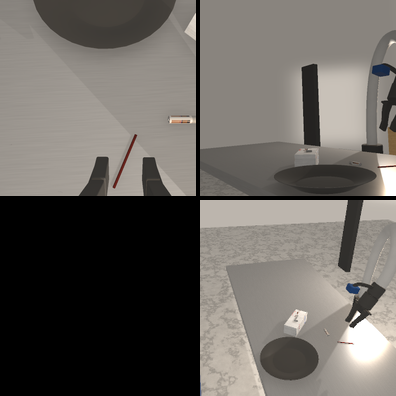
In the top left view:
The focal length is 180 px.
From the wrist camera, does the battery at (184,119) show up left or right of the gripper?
Hmm, right.
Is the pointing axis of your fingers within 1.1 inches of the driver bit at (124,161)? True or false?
False
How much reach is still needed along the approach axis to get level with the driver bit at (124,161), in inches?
Roughly 3.4 inches.
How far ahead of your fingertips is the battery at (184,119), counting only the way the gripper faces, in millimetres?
110 millimetres.
